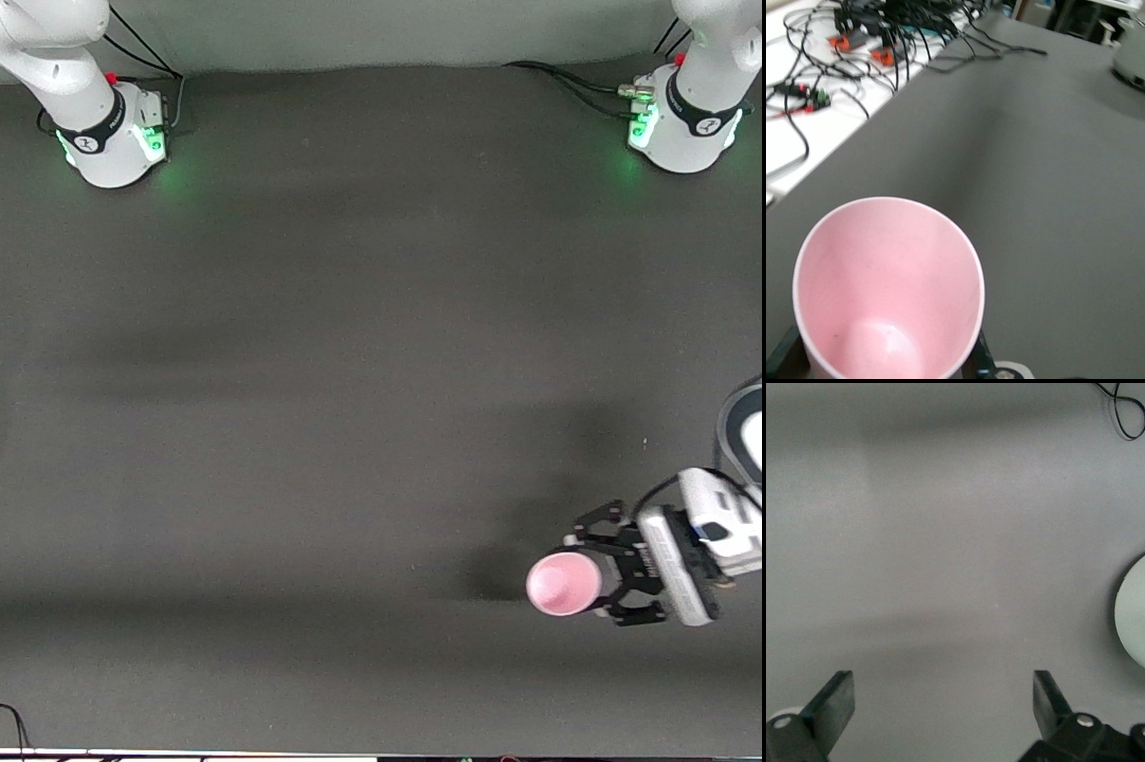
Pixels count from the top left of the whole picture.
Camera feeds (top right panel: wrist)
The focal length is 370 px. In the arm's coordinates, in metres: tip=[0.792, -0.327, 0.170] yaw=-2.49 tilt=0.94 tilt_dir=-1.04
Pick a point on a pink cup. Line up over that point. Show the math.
Pink cup: at (886, 299)
Spot straight below the gripper: (881, 374)
Error right in the picture ~ -0.001 m
Error up in the picture ~ 0.028 m
Picture right, in the arm's axes = (cos(yaw), sin(yaw)) = (cos(-2.49), sin(-2.49)) = (-0.795, -0.606)
Picture up, in the arm's axes = (-sin(yaw), cos(yaw)) = (0.606, -0.795)
Move = error right * picture right + error up * picture up = -0.001 * (-0.795, -0.606) + 0.028 * (0.606, -0.795) = (0.018, -0.022) m
Target = tip + move = (0.792, -0.327) + (0.018, -0.022) = (0.810, -0.349) m
Distance to move = sqrt(0.018**2 + (-0.022)**2) = 0.028 m
Lined up to begin with (within 0.02 m)? 0.028 >= 0.02, so no
